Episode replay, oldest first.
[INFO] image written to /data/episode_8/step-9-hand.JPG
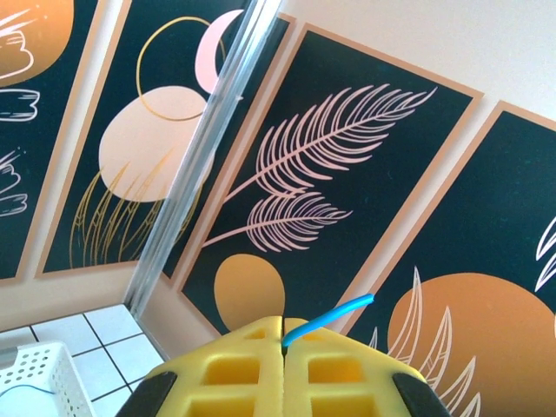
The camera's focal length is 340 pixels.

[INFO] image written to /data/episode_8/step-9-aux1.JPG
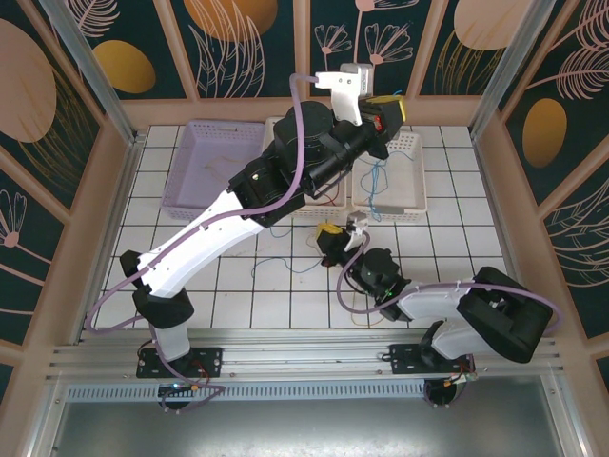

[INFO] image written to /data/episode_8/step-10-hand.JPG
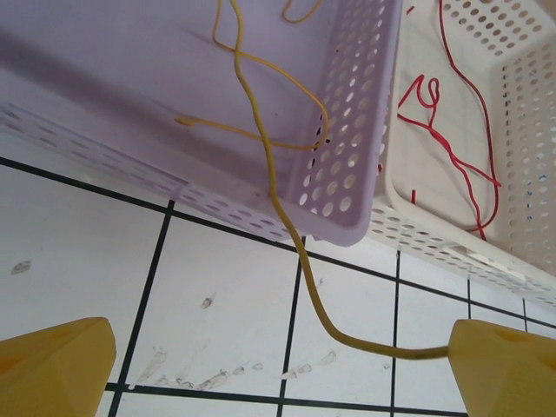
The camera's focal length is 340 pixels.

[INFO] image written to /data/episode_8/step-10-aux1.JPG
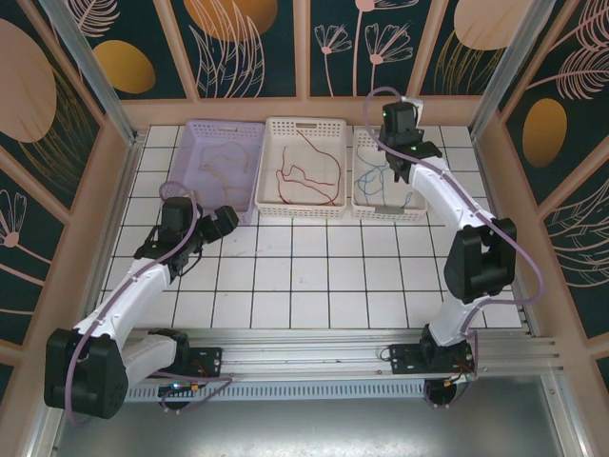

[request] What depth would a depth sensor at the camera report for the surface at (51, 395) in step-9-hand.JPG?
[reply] 56.2 centimetres
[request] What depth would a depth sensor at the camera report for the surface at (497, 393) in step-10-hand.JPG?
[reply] 7.6 centimetres
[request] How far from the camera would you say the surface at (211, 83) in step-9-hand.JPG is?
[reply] 67.2 centimetres
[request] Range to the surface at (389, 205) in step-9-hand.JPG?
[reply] 53.8 centimetres
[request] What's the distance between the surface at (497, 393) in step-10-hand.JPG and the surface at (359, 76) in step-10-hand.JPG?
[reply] 21.5 centimetres
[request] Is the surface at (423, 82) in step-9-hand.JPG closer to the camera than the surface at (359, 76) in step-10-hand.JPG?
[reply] Nope
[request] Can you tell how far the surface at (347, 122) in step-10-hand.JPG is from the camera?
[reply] 23.0 centimetres
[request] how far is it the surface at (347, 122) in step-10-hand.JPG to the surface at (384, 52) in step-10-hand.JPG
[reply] 5.2 centimetres
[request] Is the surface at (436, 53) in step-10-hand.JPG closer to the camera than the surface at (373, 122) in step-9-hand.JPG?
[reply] Yep
